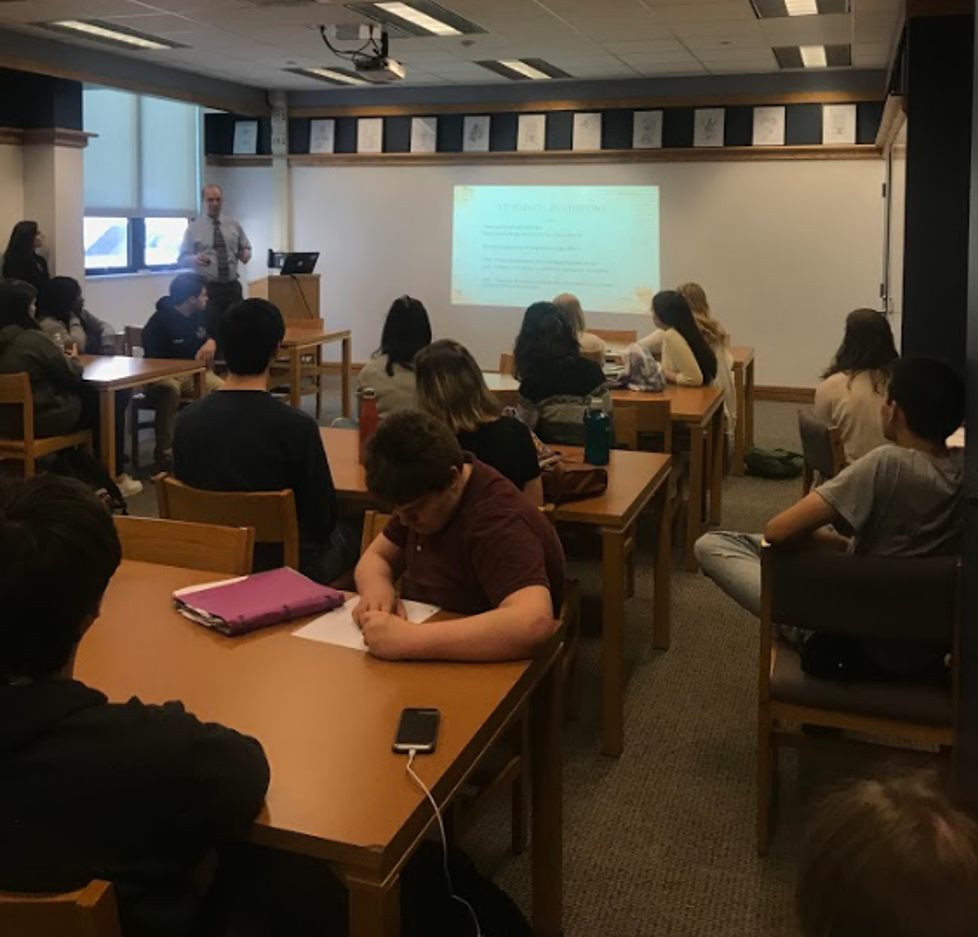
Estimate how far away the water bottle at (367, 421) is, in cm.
335.7
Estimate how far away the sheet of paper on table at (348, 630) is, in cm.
195.3
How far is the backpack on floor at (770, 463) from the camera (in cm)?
627.7
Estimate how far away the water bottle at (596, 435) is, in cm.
346.1
